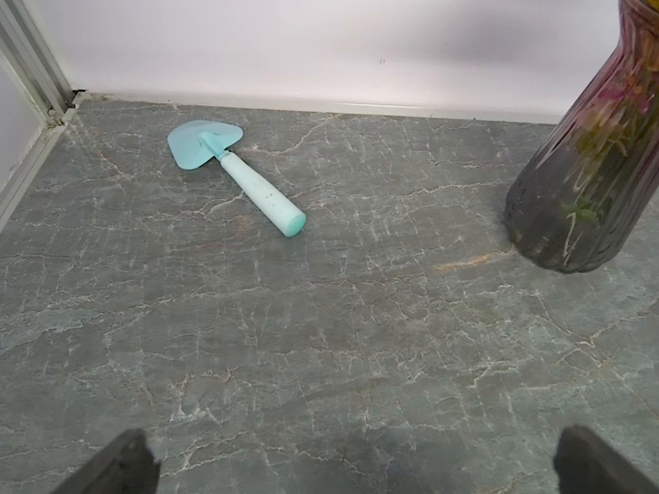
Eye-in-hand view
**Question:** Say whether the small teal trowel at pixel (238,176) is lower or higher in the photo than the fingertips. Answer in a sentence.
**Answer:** The small teal trowel at pixel (238,176) is higher in the photo.

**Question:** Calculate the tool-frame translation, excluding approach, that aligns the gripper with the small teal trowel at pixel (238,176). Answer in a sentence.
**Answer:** The gripper should go 0.103 metres left and 0.058 metres down.

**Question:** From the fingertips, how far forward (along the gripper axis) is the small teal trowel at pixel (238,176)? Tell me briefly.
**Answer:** Roughly 0.310 metres ahead of the tips.

